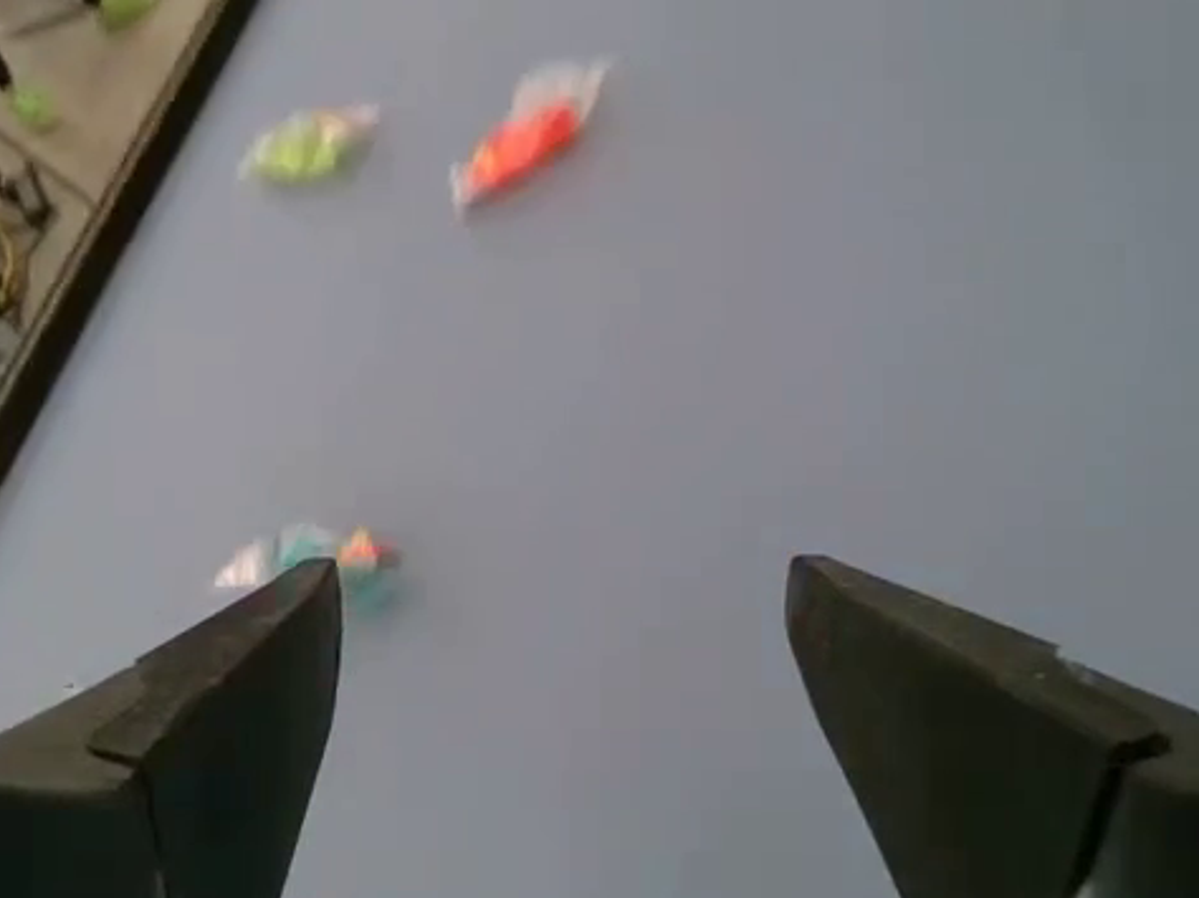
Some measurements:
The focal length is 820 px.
Any idea how wide the green candy packet near (307,150) is? No need to be exact.
Answer:
Approximately 3 cm.
What depth would a depth sensor at the camera report for the green candy packet near (307,150)? No need to be exact.
Answer:
Close to 39 cm.
